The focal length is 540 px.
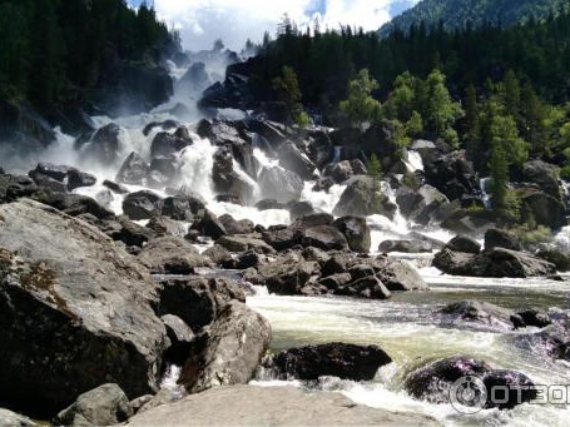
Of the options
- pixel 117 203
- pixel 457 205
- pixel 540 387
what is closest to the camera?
pixel 540 387

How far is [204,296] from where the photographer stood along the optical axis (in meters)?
14.5

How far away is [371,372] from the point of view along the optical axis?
36.7ft

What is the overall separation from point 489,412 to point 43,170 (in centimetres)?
5653

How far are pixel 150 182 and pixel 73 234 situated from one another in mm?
57751

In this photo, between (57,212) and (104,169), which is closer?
(57,212)

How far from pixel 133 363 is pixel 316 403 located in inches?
141

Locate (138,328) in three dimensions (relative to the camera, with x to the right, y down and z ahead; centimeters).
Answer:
(-258, 203, 942)

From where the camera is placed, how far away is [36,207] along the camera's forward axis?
411 inches

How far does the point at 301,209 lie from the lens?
201 feet

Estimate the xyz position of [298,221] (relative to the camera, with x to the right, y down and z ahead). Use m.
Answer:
(1.17, 0.65, 46.91)

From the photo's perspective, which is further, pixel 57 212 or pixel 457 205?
pixel 457 205

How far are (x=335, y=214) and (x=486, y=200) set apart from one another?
25227mm

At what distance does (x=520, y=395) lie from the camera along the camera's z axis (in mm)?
9897

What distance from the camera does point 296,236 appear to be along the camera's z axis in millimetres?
40799

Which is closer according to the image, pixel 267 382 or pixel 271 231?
pixel 267 382

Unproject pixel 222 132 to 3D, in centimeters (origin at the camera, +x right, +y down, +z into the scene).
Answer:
(-919, -1192, 7891)

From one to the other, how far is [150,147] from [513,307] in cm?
6181

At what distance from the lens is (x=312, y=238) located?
40635mm

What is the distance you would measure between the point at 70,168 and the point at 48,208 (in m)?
52.4

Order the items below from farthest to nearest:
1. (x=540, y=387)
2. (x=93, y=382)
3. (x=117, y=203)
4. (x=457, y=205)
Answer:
1. (x=457, y=205)
2. (x=117, y=203)
3. (x=540, y=387)
4. (x=93, y=382)

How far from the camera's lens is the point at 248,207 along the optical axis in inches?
2527

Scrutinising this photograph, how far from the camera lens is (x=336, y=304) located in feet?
67.9
